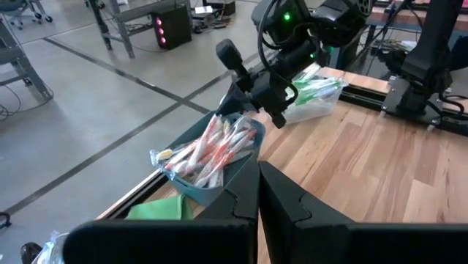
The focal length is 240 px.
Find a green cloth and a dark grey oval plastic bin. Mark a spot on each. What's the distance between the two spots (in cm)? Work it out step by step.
Green cloth: pixel (171, 208), depth ≈ 44.0 cm
Dark grey oval plastic bin: pixel (203, 195), depth ≈ 42.0 cm
Offset across the image ≈ 6.9 cm
Depth offset = 44.0 − 42.0 = 2.0 cm
Total distance = √(offset across the image² + depth offset²) = √(6.9² + 2.0²) = 7.2 cm
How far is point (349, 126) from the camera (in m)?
0.621
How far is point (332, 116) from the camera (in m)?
0.659
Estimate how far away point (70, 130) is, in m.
2.163
